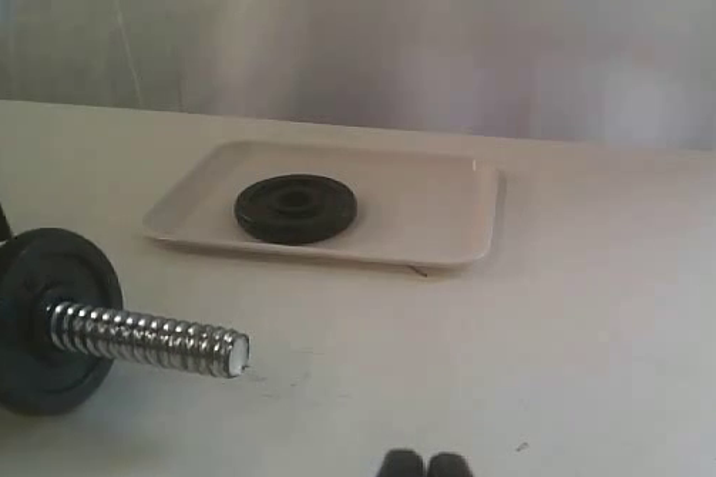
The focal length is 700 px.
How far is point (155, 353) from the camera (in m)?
0.308
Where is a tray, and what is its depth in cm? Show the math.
Location: (414, 214)
Edges: (169, 191), (494, 215)
Size in the image = √((494 − 169)² + (215 − 191)²) = 326 px
True size ≈ 26.3 cm
Depth = focal length × true size ÷ size in the image = 700 × 26.3 ÷ 326 = 56.5 cm
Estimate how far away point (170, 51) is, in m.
0.736
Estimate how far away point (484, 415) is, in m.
0.362
